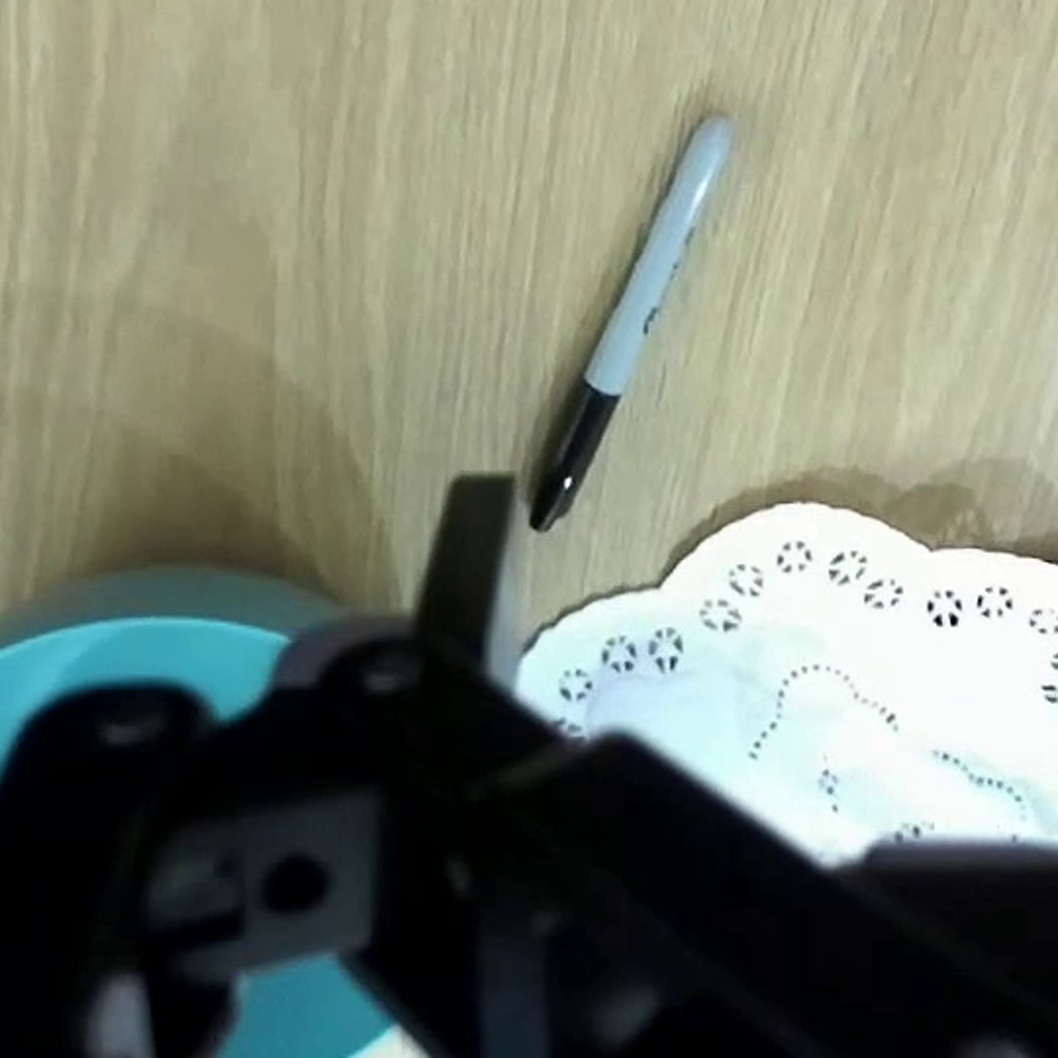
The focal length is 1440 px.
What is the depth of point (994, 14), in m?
0.398
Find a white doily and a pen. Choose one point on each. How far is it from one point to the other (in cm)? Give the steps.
White doily: pixel (886, 686), depth ≈ 47.1 cm
Pen: pixel (704, 157), depth ≈ 39.4 cm
Difference across the image ≈ 17.4 cm
Depth difference = 47.1 - 39.4 = 7.7 cm
Total distance = √(difference across the image² + depth difference²) = √(17.4² + 7.7²) = 19.0 cm
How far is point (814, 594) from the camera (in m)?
0.456
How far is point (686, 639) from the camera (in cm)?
46.2
